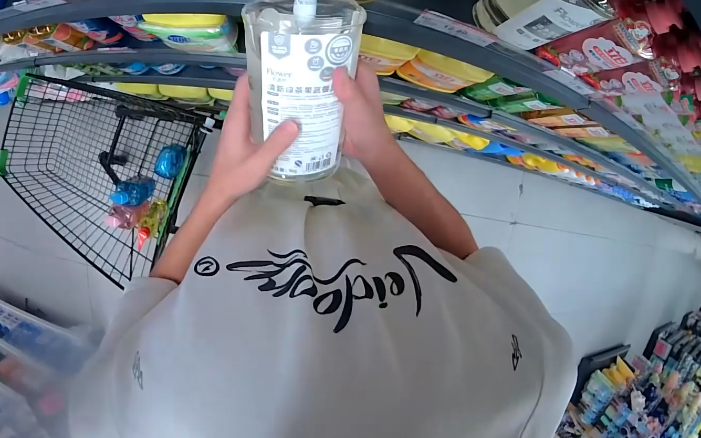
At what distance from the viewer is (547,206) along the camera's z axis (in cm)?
174.8

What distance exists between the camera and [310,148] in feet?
0.985

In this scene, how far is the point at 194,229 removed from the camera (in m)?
0.325

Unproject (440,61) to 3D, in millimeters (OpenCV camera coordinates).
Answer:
(167, -266, 499)

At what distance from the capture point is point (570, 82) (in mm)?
364

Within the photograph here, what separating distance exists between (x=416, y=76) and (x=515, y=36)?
302 millimetres

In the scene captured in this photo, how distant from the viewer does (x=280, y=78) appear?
0.232m

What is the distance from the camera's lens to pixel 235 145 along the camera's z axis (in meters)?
0.287

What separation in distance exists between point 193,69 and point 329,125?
0.772 metres

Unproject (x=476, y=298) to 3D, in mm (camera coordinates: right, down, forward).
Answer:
(109, 67, 254)

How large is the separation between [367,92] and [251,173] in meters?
0.133

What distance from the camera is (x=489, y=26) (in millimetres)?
334

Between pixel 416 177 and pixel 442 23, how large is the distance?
186mm

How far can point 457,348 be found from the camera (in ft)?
0.662

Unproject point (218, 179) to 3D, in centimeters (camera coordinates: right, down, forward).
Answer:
(-13.0, -3.9, 29.9)

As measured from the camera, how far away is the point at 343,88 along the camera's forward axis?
241 millimetres
